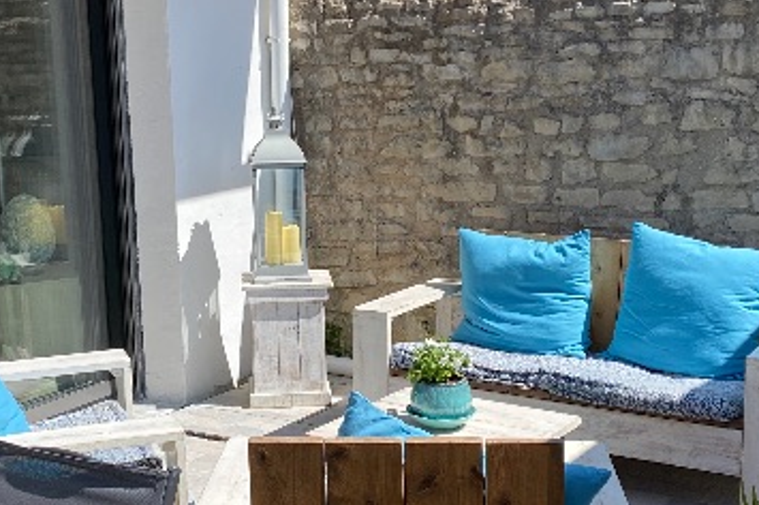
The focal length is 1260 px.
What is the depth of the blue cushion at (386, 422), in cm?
348.4
